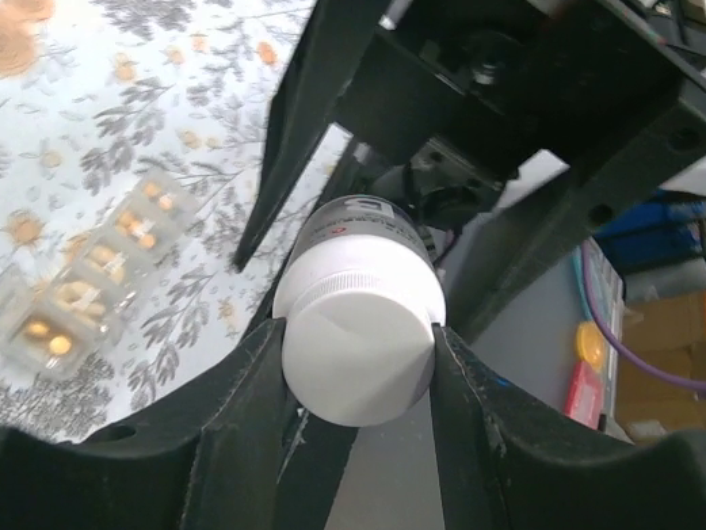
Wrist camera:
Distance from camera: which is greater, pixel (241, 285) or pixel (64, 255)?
Pixel (241, 285) is the more distant one.
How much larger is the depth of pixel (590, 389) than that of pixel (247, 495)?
About 62.3 centimeters further away.
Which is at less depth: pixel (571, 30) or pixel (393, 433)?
pixel (571, 30)
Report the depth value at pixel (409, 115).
19.7 centimeters, roughly.
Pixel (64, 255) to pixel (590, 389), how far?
Approximately 66.3 centimeters.
